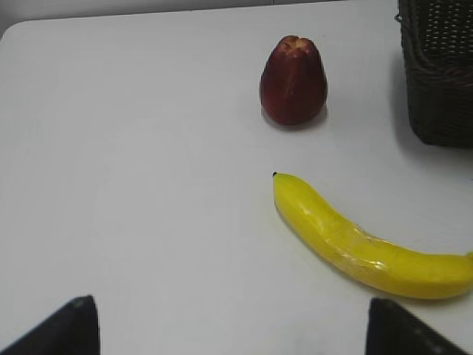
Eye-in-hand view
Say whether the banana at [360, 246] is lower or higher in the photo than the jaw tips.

In the photo, the banana at [360, 246] appears higher than the jaw tips.

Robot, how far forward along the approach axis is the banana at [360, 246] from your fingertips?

The banana at [360, 246] is 22.9 cm ahead.

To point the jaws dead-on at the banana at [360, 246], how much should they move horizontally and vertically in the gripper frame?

The gripper should go 10.5 cm right and 8.2 cm down.

